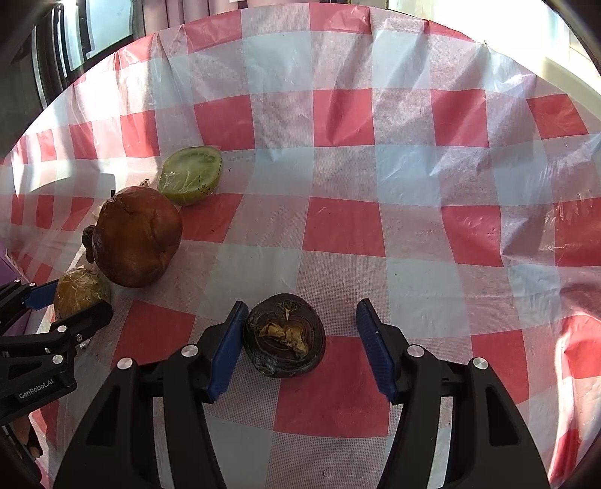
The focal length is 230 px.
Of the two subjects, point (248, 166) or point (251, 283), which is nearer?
point (251, 283)

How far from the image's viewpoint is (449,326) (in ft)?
0.379

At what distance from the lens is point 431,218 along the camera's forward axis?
6.65 inches

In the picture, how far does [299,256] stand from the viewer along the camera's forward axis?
5.92 inches

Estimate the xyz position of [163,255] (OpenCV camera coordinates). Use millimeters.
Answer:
(-84, 4, 123)

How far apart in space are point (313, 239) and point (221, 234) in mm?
68

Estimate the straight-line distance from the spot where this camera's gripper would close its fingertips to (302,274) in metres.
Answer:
0.025

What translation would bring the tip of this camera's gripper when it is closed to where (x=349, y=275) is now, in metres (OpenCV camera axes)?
(0.029, -0.021, 0.012)

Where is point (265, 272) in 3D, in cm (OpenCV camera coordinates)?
(-2.2, 1.4, 14.4)

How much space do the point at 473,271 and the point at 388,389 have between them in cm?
13.0

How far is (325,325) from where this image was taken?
0.122 m

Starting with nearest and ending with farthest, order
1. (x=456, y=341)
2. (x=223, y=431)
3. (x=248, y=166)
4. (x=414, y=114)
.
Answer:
1. (x=223, y=431)
2. (x=456, y=341)
3. (x=414, y=114)
4. (x=248, y=166)

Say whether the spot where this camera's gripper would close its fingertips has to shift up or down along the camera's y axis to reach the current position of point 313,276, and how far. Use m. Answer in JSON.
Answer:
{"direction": "up", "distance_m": 0.020}

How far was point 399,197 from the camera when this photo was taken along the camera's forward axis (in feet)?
0.592

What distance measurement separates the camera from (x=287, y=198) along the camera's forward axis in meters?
0.186

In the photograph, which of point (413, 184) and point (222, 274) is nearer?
point (222, 274)

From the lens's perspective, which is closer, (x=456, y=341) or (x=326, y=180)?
(x=456, y=341)

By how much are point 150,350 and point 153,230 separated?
7.3 cm

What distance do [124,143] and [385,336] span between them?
0.994 ft

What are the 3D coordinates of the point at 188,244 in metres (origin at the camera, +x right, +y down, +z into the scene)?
(-0.085, -0.004, 0.160)

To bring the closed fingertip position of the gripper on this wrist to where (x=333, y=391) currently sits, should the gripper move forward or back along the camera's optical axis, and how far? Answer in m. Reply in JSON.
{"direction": "back", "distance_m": 0.030}

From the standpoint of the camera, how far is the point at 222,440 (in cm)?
8.2

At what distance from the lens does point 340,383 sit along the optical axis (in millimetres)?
102

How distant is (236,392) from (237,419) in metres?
0.015

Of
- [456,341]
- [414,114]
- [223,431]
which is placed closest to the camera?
[223,431]

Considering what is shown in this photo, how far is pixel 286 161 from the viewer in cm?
20.5

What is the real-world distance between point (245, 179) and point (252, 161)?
23mm
